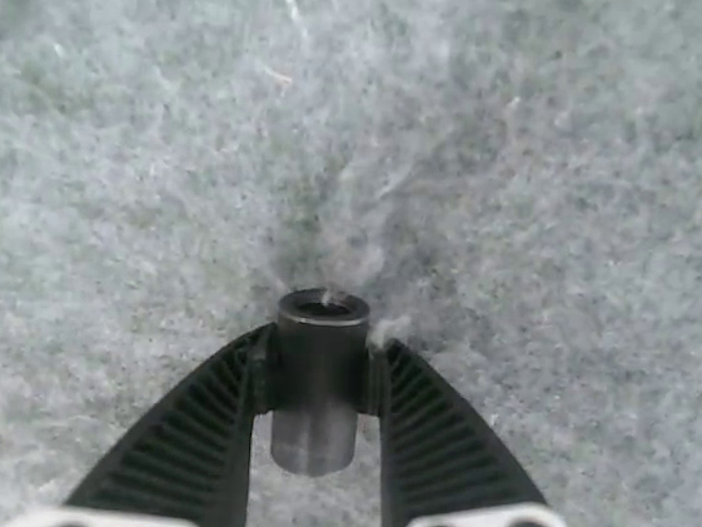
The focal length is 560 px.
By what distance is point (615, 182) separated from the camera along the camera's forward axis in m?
0.13

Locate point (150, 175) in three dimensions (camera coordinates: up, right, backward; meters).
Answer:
(0.019, -0.044, -0.124)

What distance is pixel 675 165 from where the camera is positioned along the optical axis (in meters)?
0.12

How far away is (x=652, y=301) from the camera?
0.13 m

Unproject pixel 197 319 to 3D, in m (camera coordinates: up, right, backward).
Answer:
(-0.013, -0.036, -0.132)

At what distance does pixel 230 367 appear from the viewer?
115 mm

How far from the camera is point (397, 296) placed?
0.13m

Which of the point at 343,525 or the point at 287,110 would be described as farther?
the point at 343,525

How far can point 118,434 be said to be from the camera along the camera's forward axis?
0.14m

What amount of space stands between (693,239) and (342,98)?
86 mm

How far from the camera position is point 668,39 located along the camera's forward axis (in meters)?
0.12

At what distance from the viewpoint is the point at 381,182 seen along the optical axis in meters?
0.12

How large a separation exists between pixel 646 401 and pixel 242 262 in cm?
10.4

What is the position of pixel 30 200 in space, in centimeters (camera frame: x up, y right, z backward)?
(1.4, -7.0, -12.5)

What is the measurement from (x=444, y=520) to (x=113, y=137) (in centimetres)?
9.9

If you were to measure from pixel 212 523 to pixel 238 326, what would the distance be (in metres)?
0.06

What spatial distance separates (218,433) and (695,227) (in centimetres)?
11.2

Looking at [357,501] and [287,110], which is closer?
[287,110]

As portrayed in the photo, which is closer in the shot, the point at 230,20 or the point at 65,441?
the point at 230,20

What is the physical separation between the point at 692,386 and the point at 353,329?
8.8cm

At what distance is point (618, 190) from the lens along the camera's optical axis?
4.96 inches
